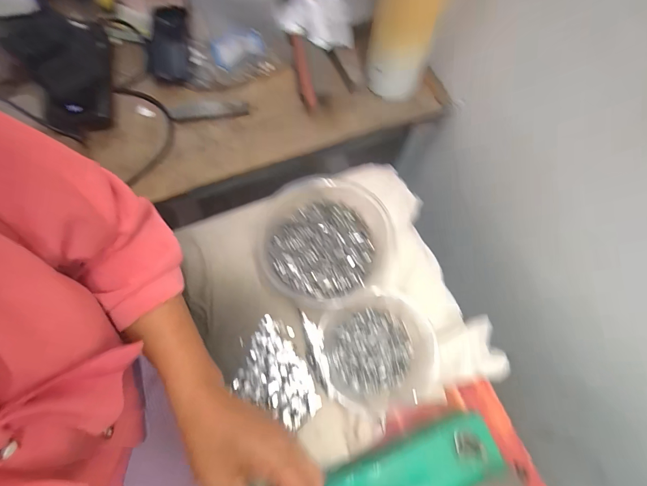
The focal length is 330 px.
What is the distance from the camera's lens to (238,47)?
40.7cm

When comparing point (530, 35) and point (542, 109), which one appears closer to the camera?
point (530, 35)

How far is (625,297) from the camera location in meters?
0.429

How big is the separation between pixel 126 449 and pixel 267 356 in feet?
0.501

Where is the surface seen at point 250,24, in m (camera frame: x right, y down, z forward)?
(-0.098, -0.292, 0.443)

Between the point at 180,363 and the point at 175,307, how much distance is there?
0.174 feet

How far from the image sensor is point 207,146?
1.409 ft

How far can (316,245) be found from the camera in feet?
1.198

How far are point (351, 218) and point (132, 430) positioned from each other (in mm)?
308

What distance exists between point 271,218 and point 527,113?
0.351 metres

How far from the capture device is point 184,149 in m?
0.426

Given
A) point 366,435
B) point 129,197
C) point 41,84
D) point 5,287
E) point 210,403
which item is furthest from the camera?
point 41,84

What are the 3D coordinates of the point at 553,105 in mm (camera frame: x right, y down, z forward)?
(280, -167, 404)

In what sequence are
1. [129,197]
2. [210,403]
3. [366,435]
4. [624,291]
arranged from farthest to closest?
[624,291] → [366,435] → [129,197] → [210,403]

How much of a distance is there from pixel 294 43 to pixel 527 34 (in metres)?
0.283

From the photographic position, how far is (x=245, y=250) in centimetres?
40.1

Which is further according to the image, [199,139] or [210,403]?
[199,139]

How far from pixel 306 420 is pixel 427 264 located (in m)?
0.236

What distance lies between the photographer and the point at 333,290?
360mm

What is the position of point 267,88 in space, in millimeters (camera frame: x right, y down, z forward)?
(-75, -207, 445)

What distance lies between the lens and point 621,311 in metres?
0.437

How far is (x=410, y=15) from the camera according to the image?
1.229ft
